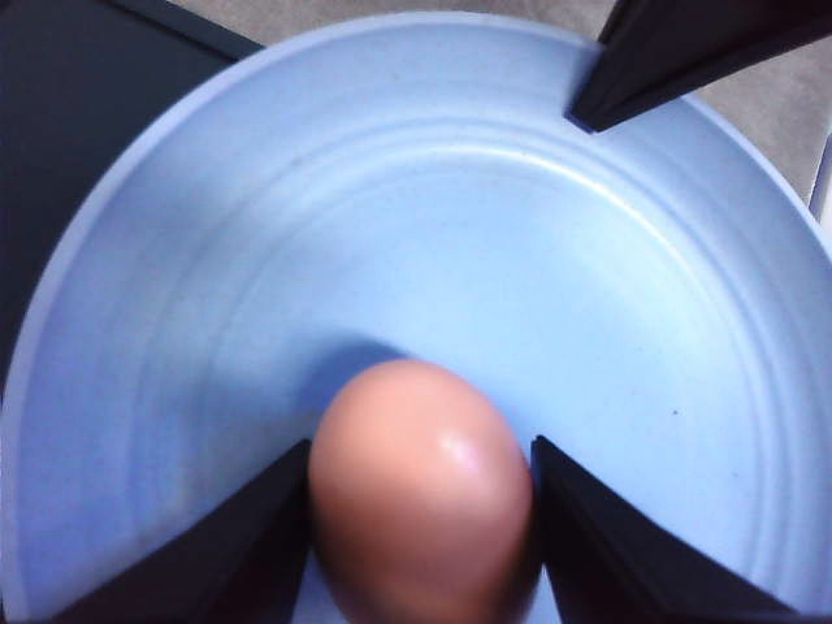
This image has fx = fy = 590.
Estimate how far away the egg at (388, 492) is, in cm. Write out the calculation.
Physical size ≈ 3.9 cm
Edges: (310, 492), (532, 492)
Apparent size = 532 - 310 = 222 px
Distance from the camera = focal length · physical size / apparent size = 590 · 3.9 / 222 = 10.4 cm
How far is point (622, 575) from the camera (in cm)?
7.9
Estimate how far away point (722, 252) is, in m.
0.163
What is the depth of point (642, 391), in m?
0.162
